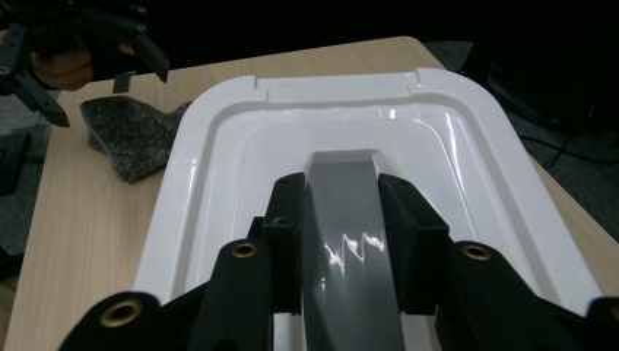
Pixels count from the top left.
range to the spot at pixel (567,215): 370 mm.
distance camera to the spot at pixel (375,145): 152 mm.
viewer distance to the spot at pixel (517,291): 56 mm.
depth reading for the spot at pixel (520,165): 133 mm.
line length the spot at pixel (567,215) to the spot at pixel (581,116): 1343 mm.
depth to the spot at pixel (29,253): 315 mm.
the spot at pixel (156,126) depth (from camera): 355 mm.
